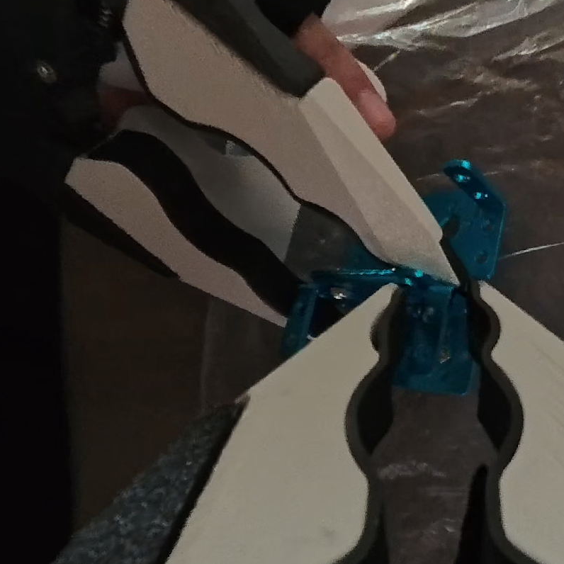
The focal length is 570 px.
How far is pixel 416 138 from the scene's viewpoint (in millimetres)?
199

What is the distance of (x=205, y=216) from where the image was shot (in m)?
0.19

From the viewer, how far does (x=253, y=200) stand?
20.8 cm

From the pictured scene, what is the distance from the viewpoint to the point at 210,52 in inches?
5.63

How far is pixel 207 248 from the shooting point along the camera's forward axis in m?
0.18

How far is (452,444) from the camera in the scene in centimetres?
17.3

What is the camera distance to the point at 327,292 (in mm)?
173

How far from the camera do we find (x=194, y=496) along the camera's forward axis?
0.08 m
